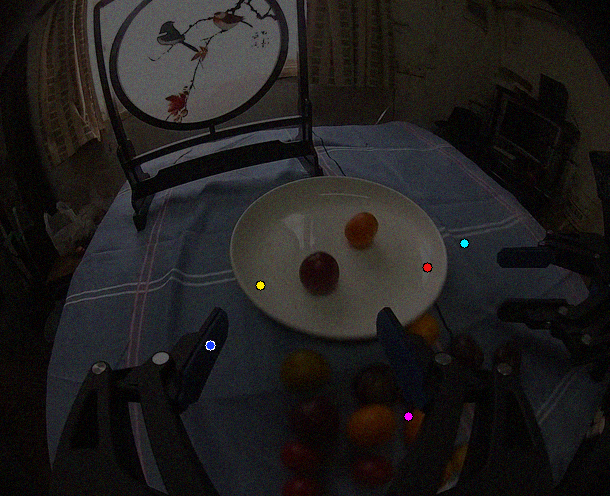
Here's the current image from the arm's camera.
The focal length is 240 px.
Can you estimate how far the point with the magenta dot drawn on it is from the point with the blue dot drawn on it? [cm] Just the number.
17.1
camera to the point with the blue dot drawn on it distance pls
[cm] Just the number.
9.0
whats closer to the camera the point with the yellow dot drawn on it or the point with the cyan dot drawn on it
point with the yellow dot drawn on it
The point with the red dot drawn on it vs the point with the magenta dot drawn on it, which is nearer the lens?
point with the magenta dot drawn on it
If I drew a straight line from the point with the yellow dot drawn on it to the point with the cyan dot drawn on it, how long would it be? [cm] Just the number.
29.4
